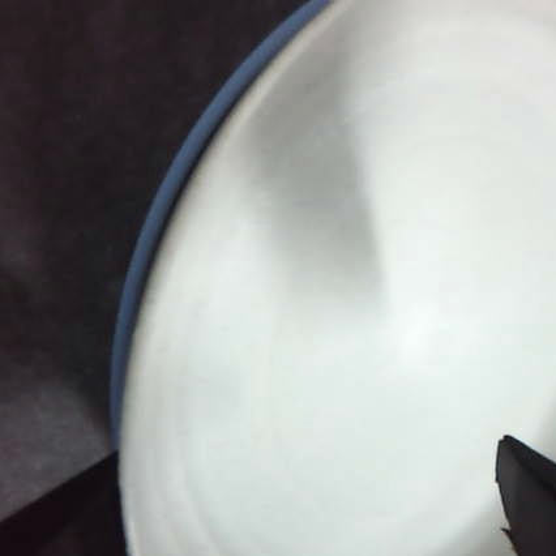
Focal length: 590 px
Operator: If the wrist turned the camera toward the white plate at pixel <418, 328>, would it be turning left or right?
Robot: right
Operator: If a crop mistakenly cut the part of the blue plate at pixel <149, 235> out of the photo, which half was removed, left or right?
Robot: left
